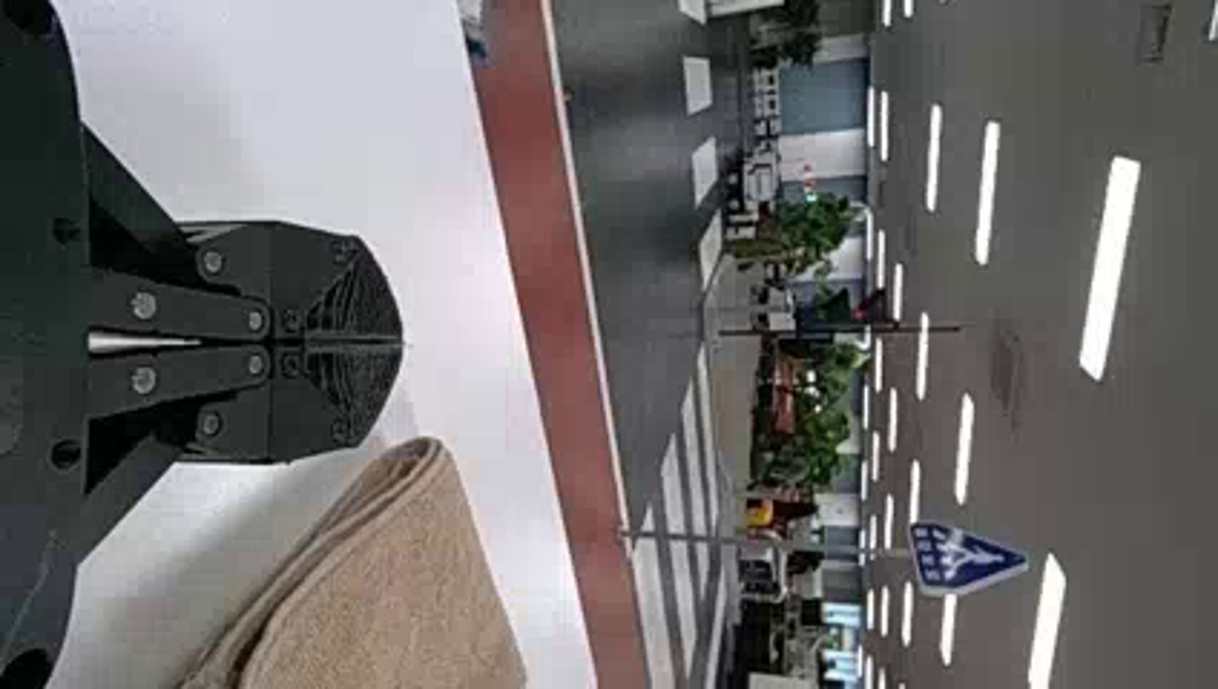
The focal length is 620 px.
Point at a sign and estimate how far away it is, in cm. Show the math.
Position in the image: (960, 564)
Edge pixels: (914, 559), (1026, 559)
Size in pixels = 1026 - 914 = 112 px
Real size ~ 51.1 cm
Depth = focal length * real size / size in pixels = 620 * 51.1 / 112 = 282.9 cm
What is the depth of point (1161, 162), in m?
2.967
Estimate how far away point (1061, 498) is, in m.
4.144
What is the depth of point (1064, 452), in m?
4.101
